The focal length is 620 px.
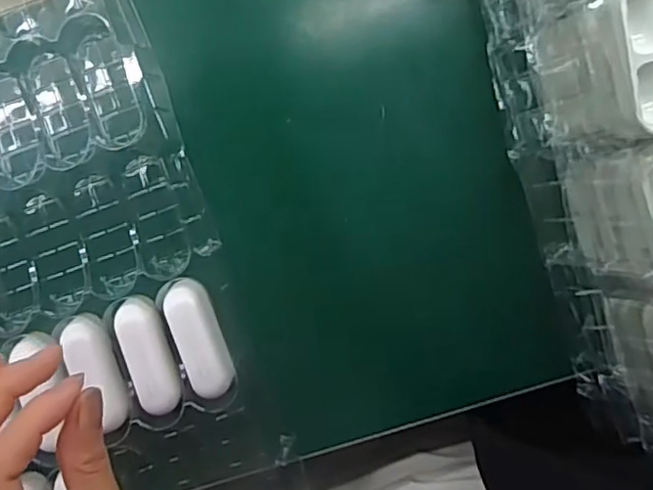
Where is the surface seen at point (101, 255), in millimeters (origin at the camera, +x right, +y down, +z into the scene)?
(-131, 7, 346)

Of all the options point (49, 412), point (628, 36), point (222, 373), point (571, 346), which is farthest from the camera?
point (571, 346)

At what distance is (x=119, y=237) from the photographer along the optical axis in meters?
0.34

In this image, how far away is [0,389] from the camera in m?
0.23

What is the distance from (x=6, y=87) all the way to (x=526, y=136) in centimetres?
29.3

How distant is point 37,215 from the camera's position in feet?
1.12

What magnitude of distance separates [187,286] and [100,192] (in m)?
0.08

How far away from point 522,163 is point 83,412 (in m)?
0.26

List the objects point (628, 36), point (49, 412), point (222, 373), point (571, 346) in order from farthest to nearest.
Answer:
point (571, 346) → point (222, 373) → point (628, 36) → point (49, 412)

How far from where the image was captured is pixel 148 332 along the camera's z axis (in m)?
0.33

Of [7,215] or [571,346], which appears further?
[571,346]

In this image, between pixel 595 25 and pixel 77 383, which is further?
pixel 595 25

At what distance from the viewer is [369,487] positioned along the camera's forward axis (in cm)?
43.4

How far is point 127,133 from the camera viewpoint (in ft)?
1.13

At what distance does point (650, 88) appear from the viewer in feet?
0.99

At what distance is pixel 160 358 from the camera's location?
13.09 inches

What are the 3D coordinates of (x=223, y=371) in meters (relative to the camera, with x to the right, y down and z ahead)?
(-0.056, 0.067, 0.332)

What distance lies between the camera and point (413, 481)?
423 millimetres

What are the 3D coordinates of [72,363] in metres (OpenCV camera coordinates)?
(-0.136, 0.064, 0.320)

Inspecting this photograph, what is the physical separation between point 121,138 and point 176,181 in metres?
0.04

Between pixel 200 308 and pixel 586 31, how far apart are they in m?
0.23

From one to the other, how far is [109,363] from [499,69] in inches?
10.56

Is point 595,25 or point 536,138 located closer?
point 595,25
